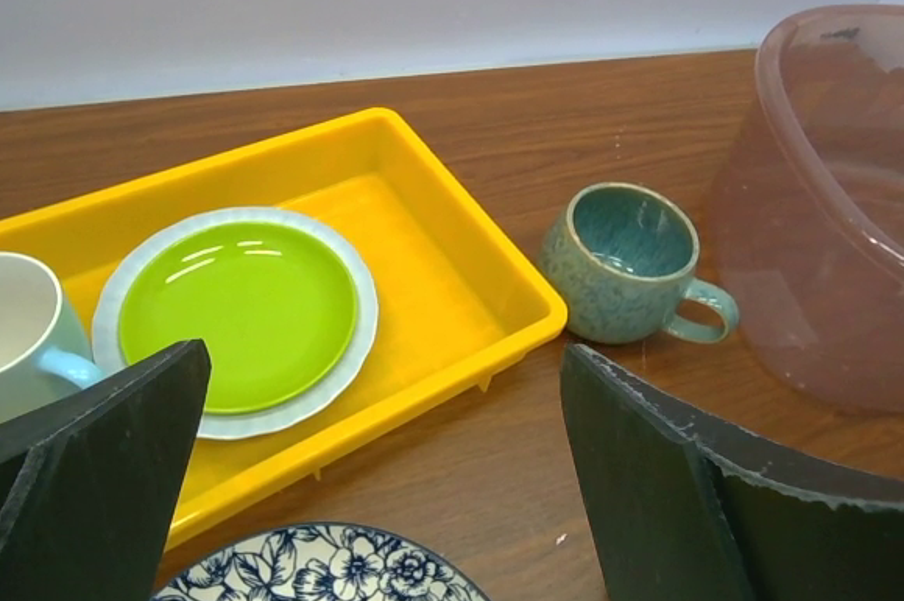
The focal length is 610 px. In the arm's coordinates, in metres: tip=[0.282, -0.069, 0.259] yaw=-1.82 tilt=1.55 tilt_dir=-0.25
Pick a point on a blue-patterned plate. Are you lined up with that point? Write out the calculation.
Blue-patterned plate: at (320, 581)
Where the gripper would land if lowered straight down: (364, 568)
Gap right in the image: about -0.021 m
Gap up in the image: about -0.006 m
Image right, in the arm's axes = (cos(yaw), sin(yaw)) = (cos(-1.82), sin(-1.82)) = (-0.247, -0.969)
Image up, in the arm's axes = (-sin(yaw), cos(yaw)) = (0.969, -0.247)
Move = gap right * image right + gap up * image up = -0.021 * (-0.247, -0.969) + (-0.006) * (0.969, -0.247) = (-0.001, 0.022) m
Goal = tip + move = (0.282, -0.069) + (-0.001, 0.022) = (0.281, -0.047) m
Distance to move = sqrt((-0.001)^2 + 0.022^2) = 0.022 m
Lined up (within 0.02 m)? 0.022 >= 0.02, so no
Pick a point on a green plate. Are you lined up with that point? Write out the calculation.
Green plate: at (237, 313)
Where the gripper would land if lowered straight down: (364, 568)
Gap right in the image: about -0.094 m
Gap up in the image: about 0.163 m
Image right, in the arm's axes = (cos(yaw), sin(yaw)) = (cos(-1.82), sin(-1.82)) = (-0.247, -0.969)
Image up, in the arm's axes = (-sin(yaw), cos(yaw)) = (0.969, -0.247)
Move = gap right * image right + gap up * image up = -0.094 * (-0.247, -0.969) + 0.163 * (0.969, -0.247) = (0.181, 0.051) m
Goal = tip + move = (0.282, -0.069) + (0.181, 0.051) = (0.463, -0.018) m
Distance to move = sqrt(0.181^2 + 0.051^2) = 0.188 m
Lined up (within 0.02 m)? 0.188 >= 0.02, so no
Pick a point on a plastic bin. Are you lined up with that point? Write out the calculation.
Plastic bin: at (836, 207)
Where the gripper would land if lowered straight down: (364, 568)
Gap right in the image: about 0.256 m
Gap up in the image: about 0.164 m
Image right, in the arm's axes = (cos(yaw), sin(yaw)) = (cos(-1.82), sin(-1.82)) = (-0.247, -0.969)
Image up, in the arm's axes = (-sin(yaw), cos(yaw)) = (0.969, -0.247)
Move = gap right * image right + gap up * image up = 0.256 * (-0.247, -0.969) + 0.164 * (0.969, -0.247) = (0.096, -0.289) m
Goal = tip + move = (0.282, -0.069) + (0.096, -0.289) = (0.378, -0.358) m
Distance to move = sqrt(0.096^2 + (-0.289)^2) = 0.305 m
Lined up (within 0.02 m)? 0.305 >= 0.02, so no
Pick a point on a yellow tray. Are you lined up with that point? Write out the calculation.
Yellow tray: at (437, 238)
Where the gripper would land if lowered straight down: (364, 568)
Gap right in the image: about 0.047 m
Gap up in the image: about 0.257 m
Image right, in the arm's axes = (cos(yaw), sin(yaw)) = (cos(-1.82), sin(-1.82)) = (-0.247, -0.969)
Image up, in the arm's axes = (-sin(yaw), cos(yaw)) = (0.969, -0.247)
Move = gap right * image right + gap up * image up = 0.047 * (-0.247, -0.969) + 0.257 * (0.969, -0.247) = (0.237, -0.109) m
Goal = tip + move = (0.282, -0.069) + (0.237, -0.109) = (0.519, -0.178) m
Distance to move = sqrt(0.237^2 + (-0.109)^2) = 0.261 m
Lined up (within 0.02 m)? 0.261 >= 0.02, so no
